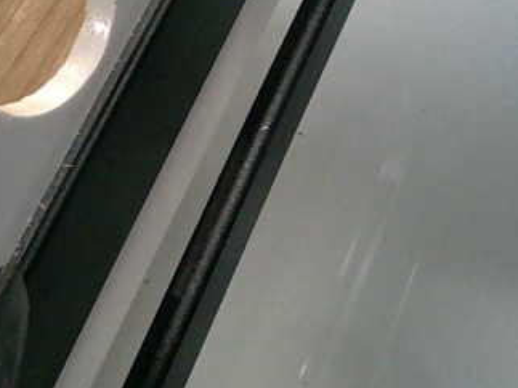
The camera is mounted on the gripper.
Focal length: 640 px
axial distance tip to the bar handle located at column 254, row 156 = 3 cm
